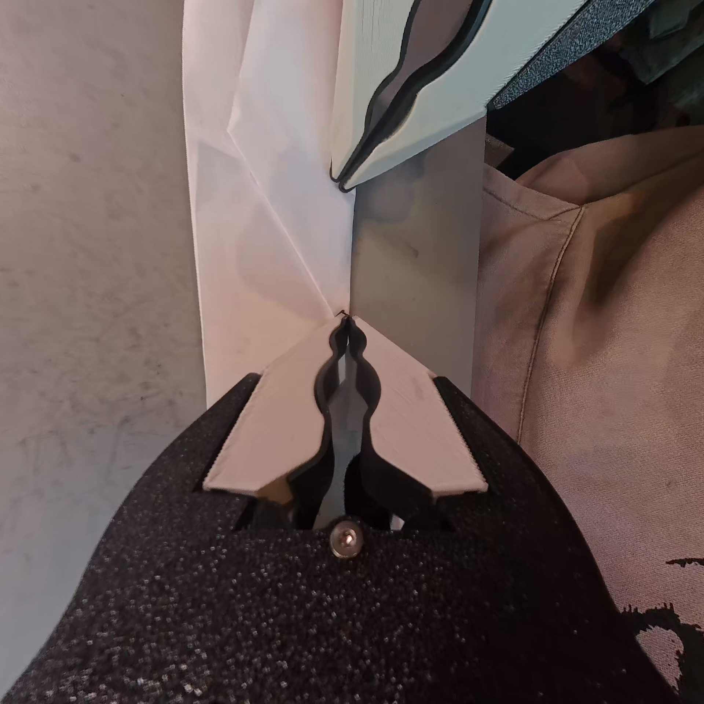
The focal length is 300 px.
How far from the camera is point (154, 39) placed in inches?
4.81

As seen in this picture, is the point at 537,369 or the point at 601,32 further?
the point at 537,369

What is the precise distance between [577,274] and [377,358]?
18.4cm

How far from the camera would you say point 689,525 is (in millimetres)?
149

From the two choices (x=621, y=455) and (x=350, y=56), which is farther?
(x=621, y=455)

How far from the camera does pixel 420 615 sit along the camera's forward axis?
43 mm

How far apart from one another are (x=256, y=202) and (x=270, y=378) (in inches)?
3.56

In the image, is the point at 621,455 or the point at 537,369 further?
the point at 537,369

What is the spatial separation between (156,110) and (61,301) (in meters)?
0.086

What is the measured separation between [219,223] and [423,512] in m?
0.136

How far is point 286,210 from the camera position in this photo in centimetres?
14.2

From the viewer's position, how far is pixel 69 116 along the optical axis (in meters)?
0.111

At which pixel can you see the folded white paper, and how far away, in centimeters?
(266, 213), 13.9 centimeters

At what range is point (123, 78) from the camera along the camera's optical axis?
0.387 ft

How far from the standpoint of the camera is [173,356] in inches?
4.87

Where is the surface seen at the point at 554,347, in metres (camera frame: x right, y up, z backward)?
(0.131, 0.003, -0.191)

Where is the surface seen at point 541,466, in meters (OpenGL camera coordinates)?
(0.122, -0.074, -0.190)

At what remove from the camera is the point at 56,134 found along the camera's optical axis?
0.110 meters
